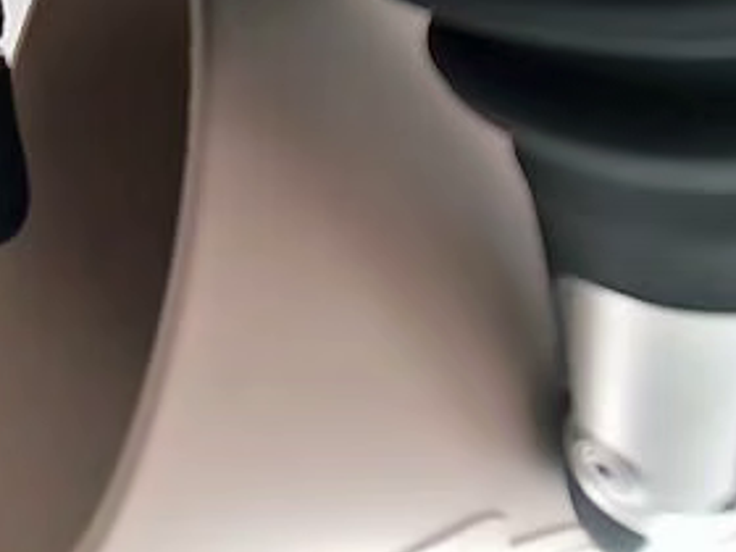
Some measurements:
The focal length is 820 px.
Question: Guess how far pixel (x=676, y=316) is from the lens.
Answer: The depth is 79 mm.

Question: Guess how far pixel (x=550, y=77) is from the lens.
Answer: The depth is 67 mm.

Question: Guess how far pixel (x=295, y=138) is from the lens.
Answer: The depth is 89 mm.

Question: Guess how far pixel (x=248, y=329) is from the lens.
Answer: The depth is 85 mm.

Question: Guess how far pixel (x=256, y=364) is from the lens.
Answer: The depth is 86 mm.

